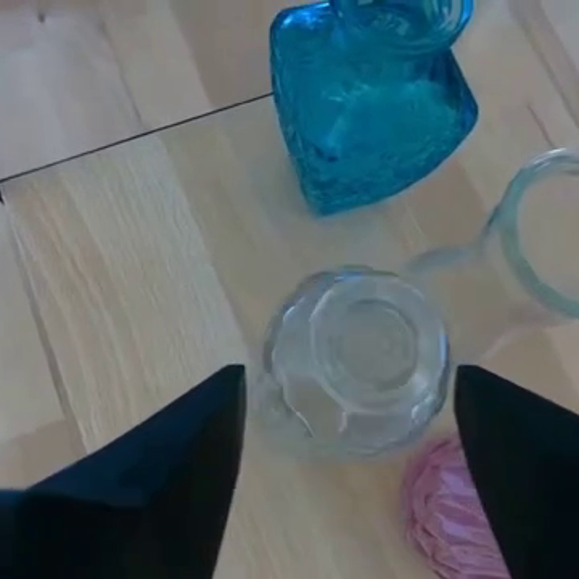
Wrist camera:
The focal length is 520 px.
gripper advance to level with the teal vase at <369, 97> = 4 in.
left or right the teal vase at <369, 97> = Right.
